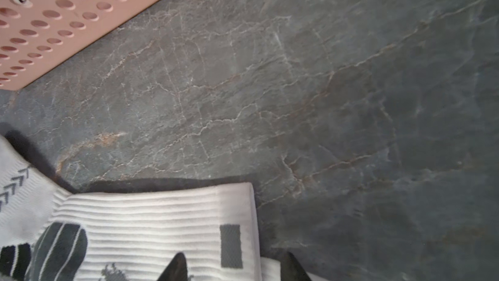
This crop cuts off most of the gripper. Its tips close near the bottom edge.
<question>Report the depth value at the white sock @ (111, 240).</question>
<answer>Roughly 150mm.</answer>
<question>Should the hand be moved left or right to match up with the white sock @ (111, 240)?</question>
<answer>Confirmed: left.</answer>
